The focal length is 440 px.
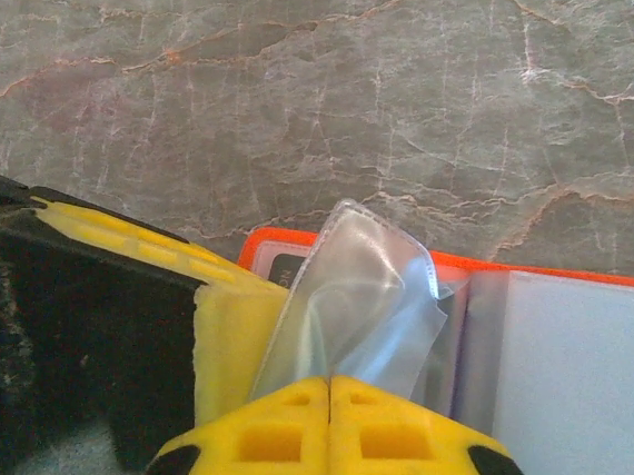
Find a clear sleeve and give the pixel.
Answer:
(356, 306)

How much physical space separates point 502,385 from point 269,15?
0.166 m

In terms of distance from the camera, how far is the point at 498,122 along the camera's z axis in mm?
138

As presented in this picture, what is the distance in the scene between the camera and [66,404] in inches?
2.94

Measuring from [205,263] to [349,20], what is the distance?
0.119 m

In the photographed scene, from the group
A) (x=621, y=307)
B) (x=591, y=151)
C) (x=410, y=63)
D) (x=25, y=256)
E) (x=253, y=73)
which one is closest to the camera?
(x=25, y=256)

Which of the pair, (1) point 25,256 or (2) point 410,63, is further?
(2) point 410,63

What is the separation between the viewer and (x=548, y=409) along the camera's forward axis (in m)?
0.101

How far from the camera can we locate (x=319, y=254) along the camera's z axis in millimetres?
120

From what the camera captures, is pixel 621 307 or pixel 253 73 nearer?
pixel 621 307

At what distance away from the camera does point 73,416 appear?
2.98 inches

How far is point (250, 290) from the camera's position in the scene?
0.094 m

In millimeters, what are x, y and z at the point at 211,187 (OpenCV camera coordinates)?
(-41, -20, 171)

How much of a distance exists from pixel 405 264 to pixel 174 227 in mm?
97

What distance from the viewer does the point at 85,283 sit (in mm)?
72

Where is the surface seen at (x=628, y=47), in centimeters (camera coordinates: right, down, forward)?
(9.6, -5.9, 12.9)

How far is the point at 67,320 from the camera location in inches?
2.85

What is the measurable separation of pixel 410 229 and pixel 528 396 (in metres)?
0.058
